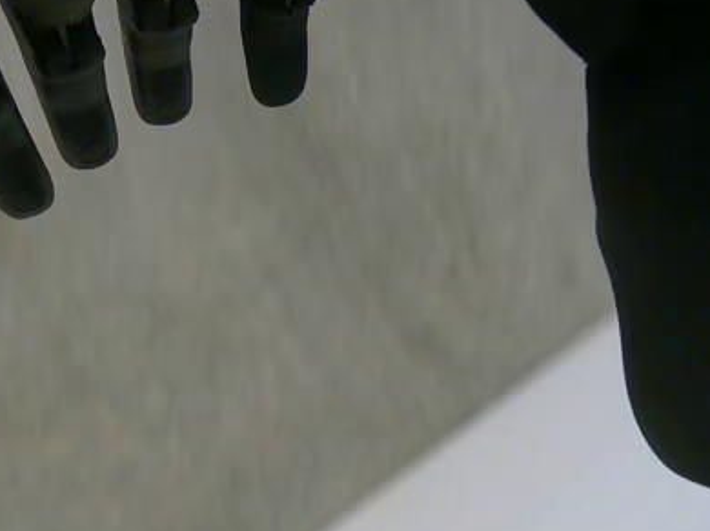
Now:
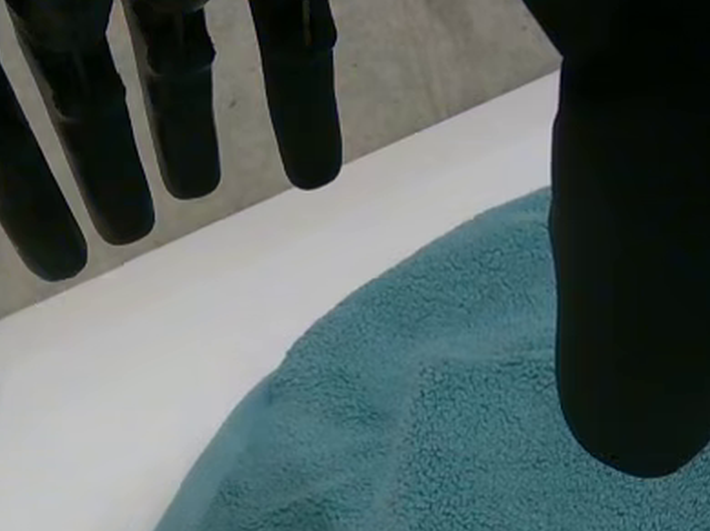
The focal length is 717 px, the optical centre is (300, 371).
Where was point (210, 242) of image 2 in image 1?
out of view
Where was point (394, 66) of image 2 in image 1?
[385, 406]
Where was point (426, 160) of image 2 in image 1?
[440, 511]
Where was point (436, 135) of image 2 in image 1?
[442, 467]
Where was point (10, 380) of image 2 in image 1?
out of view
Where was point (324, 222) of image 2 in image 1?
out of view
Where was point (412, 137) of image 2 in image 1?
[418, 469]
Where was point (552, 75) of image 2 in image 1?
[542, 376]
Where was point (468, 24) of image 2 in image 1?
[448, 351]
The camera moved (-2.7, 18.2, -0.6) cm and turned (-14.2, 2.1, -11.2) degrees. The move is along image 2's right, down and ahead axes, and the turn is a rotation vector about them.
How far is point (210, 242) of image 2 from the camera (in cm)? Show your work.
Match in image 1: out of view, so can't triangulate
Depth ≈ 69.4 cm
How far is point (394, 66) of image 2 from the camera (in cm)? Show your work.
Match in image 1: (385, 406)
Lens distortion: small
Corrected for the turn = (385, 406) rotated by (14.2, -2.1, 11.2) degrees = (369, 241)
Disparity in y = 241 - 66 = 175 px
Pixels from centre = 241 - 371 = -130 px
Depth = (focal length * move down - pixels from centre * move ahead) / disparity = (717 * 18.2 - (-130) * (-0.6)) / 175 = (13049.4 - 78) / 175 = 12971.4 / 175 = 74.1 cm
